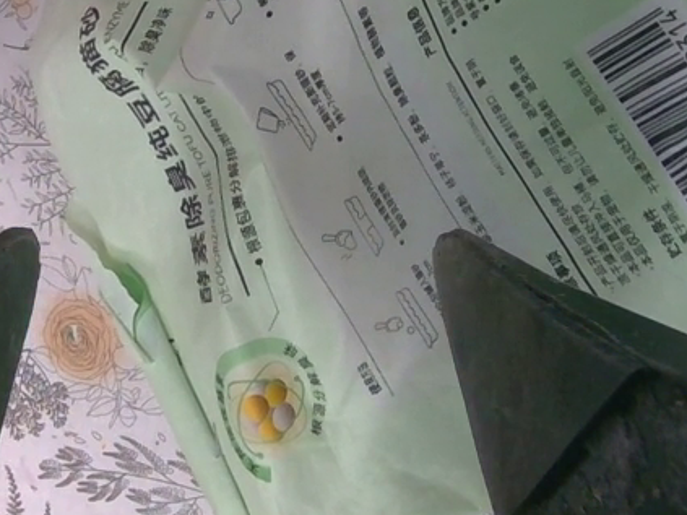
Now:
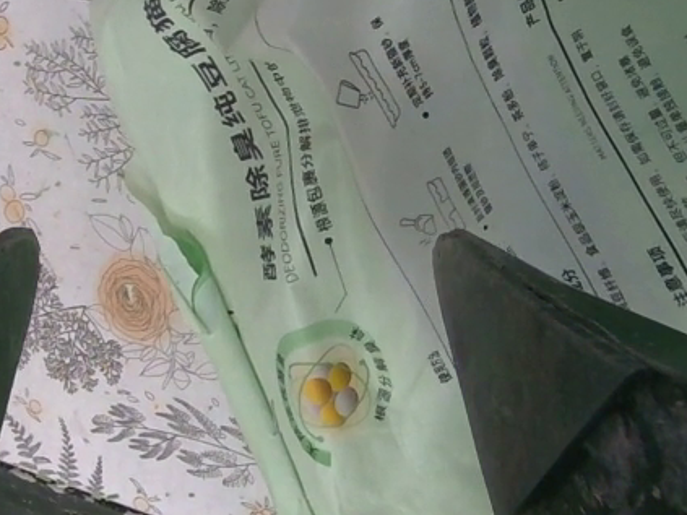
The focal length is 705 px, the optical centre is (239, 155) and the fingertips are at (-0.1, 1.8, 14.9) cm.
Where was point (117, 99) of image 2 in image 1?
[57, 142]
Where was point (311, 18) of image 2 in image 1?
[230, 52]
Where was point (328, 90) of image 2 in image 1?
[250, 117]
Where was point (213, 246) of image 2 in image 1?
[152, 276]
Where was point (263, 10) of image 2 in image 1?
[188, 47]
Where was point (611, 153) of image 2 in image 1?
[509, 169]
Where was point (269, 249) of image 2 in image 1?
[204, 273]
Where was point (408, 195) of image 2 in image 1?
[328, 213]
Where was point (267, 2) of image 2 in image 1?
[190, 39]
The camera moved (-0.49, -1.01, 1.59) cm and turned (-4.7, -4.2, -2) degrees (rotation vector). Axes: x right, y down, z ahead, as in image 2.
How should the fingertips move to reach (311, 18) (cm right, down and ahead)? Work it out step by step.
Match in image 1: (230, 52)
Lens distortion: small
Without the rotation = (230, 52) rotated by (4.7, 4.2, 2) degrees = (287, -8)
Disparity in y = -8 - 18 = -26 px
Pixels from centre = -8 - 155 = -163 px
Depth = (focal length * move down - pixels from centre * move ahead) / disparity = (705 * (-1.01) - (-163) * 1.59) / (-26) = (-712.05 - (-259.17)) / (-26) = -452.88 / (-26) = 17.4 cm
Right of the camera = (x - centre x) * depth / focal length = (311 - 239) * 17.4 / 705 = 1.8 cm
Down from the camera = (y - centre y) * depth / focal length = (18 - 155) * 17.4 / 705 = -3.4 cm
Offset = (right, down, depth) - fingertips = (1.8, -3.4, 17.4) - (-0.1, 1.8, 14.9) = (1.9, -5.2, 2.5) cm
Would the fingertips close on that exact spot? no
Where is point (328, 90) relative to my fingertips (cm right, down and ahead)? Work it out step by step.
Match in image 1: (250, 117)
Lens distortion: small
Without the rotation = (250, 117) rotated by (4.7, 4.2, 2) degrees = (305, 60)
Disparity in y = 60 - 90 = -30 px
Pixels from centre = 60 - 155 = -95 px
Depth = (focal length * move down - pixels from centre * move ahead) / disparity = (705 * (-1.01) - (-95) * 1.59) / (-30) = (-712.05 - (-151.05)) / (-30) = -561 / (-30) = 18.7 cm
Right of the camera = (x - centre x) * depth / focal length = (328 - 239) * 18.7 / 705 = 2.4 cm
Down from the camera = (y - centre y) * depth / focal length = (90 - 155) * 18.7 / 705 = -1.7 cm
Offset = (right, down, depth) - fingertips = (2.4, -1.7, 18.7) - (-0.1, 1.8, 14.9) = (2.5, -3.5, 3.8) cm
Would the fingertips close on that exact spot? no
